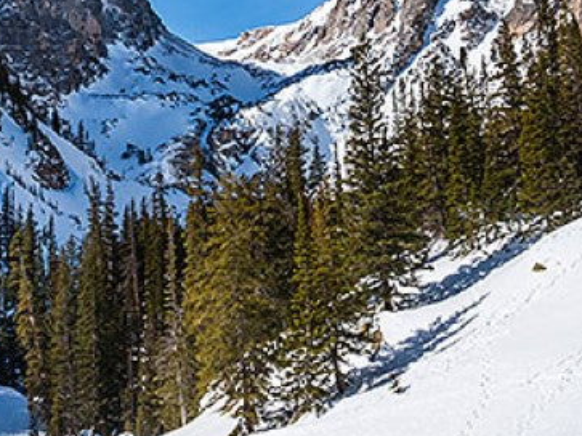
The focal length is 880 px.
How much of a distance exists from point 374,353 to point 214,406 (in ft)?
38.0

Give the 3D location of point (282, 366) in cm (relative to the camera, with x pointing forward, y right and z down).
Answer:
(4758, -84, 765)

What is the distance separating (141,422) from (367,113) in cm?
3018

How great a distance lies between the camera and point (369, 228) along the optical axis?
59095 mm

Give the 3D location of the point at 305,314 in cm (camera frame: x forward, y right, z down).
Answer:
(4679, 32, 488)

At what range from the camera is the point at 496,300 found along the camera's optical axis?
51.4 metres

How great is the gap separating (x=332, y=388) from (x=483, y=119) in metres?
38.5

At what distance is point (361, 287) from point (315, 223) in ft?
14.7

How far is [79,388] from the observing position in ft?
232

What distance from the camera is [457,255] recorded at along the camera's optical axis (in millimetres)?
67737

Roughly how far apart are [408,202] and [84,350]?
2748 centimetres

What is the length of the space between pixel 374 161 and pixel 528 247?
484 inches

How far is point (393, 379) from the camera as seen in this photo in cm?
4797

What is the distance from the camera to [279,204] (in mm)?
52226

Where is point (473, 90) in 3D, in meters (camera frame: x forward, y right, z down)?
(84.60, 15.61, -11.79)

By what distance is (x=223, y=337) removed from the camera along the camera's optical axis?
153ft

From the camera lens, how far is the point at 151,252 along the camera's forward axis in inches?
3048

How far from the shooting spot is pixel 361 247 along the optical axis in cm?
5766
